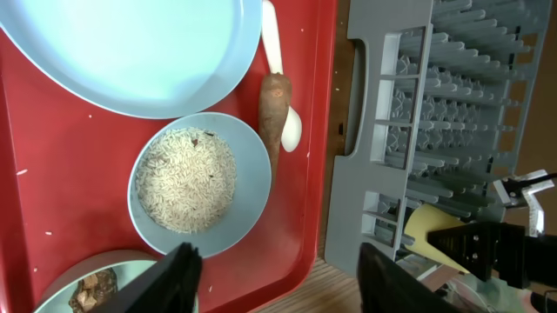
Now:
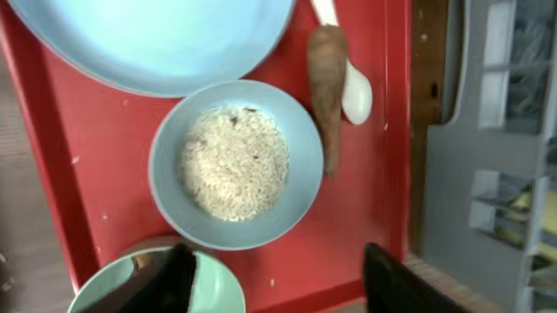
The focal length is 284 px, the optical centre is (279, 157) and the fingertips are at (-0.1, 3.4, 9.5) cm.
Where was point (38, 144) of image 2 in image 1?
out of view
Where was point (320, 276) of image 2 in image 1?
[250, 281]
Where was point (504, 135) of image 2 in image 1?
[384, 167]
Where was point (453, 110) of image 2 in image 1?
[354, 146]
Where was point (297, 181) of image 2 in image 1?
[242, 198]
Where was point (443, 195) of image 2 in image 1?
[342, 209]
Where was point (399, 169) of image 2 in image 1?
[315, 189]
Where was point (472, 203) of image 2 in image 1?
[362, 215]
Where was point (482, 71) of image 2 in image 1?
[374, 121]
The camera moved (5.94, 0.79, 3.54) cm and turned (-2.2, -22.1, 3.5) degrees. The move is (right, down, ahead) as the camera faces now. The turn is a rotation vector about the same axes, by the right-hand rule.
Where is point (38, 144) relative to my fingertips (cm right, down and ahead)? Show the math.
In image 1: out of view, so can't triangulate
Depth by eye: about 18.5 cm
Right of the camera: about -15.9 cm
Down from the camera: about -0.8 cm
From the fingertips = (right, down, depth) - fingertips = (-15.9, -0.8, 18.5) - (-0.1, 3.4, 9.5) = (-15.8, -4.2, 9.0) cm
Is that point where the fingertips would close? no
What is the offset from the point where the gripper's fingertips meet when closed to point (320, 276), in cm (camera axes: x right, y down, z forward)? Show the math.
In image 1: (250, 281)
Lens distortion: small
With the camera's turn undone = (250, 281) rotated by (2.2, 22.1, -3.5) degrees = (369, 271)
Parallax in x = 369 - 320 = 49 px
Pixels from centre = 369 - 279 = 90 px
Depth = (focal length * move right - pixels from centre * move ahead) / parallax = (284 * 5.94 - 90 * 3.54) / 49 = (1686.96 - 318.6) / 49 = 1368.36 / 49 = 27.9 cm
Right of the camera: about 4.1 cm
Down from the camera: about 11.9 cm
From the fingertips = (right, down, depth) - fingertips = (4.1, 11.9, 27.9) - (-0.1, 3.4, 9.5) = (4.2, 8.5, 18.4) cm
Is that point where the fingertips would close? no
